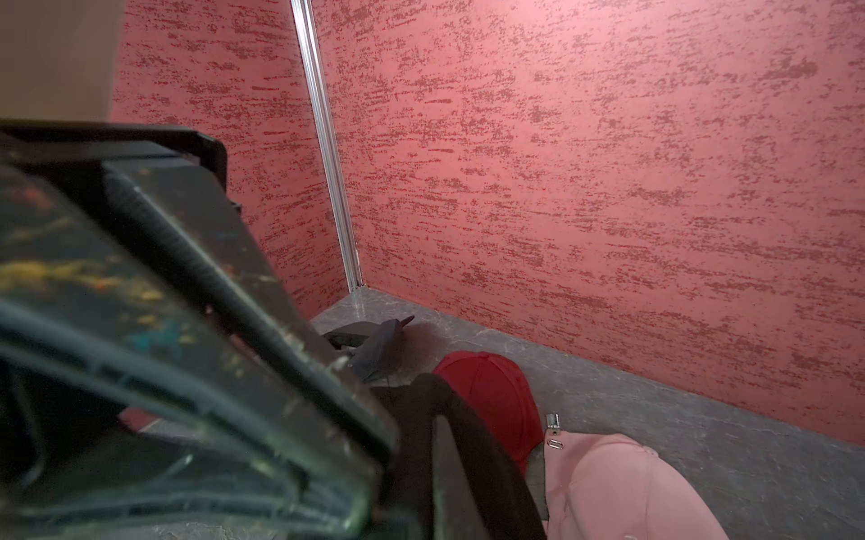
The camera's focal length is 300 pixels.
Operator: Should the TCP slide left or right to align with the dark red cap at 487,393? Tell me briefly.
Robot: Relative to the end effector, the dark red cap at 487,393 falls on the right.
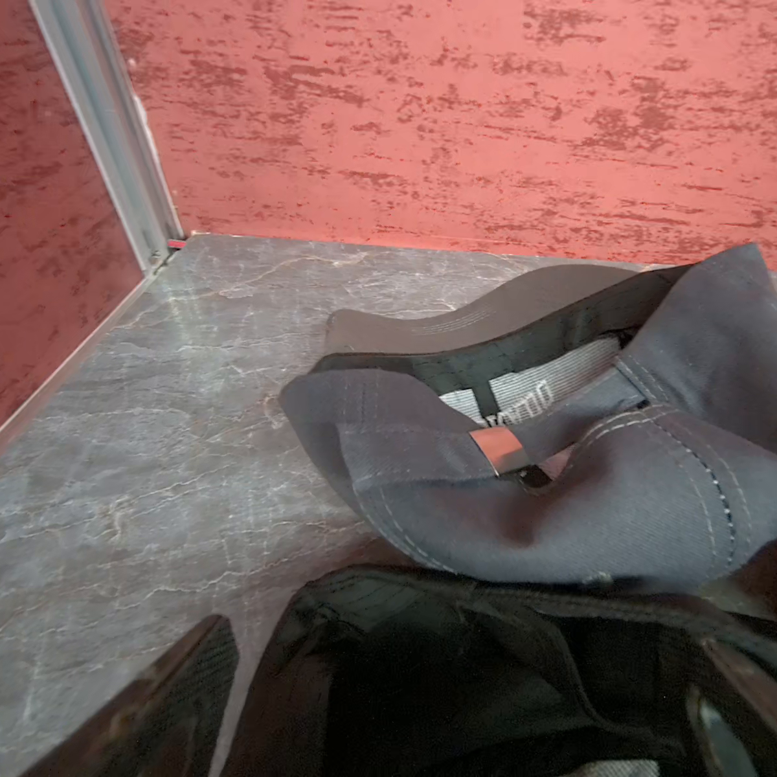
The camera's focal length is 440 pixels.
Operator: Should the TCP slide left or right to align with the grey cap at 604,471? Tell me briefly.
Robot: Relative to the end effector, the grey cap at 604,471 falls on the right.
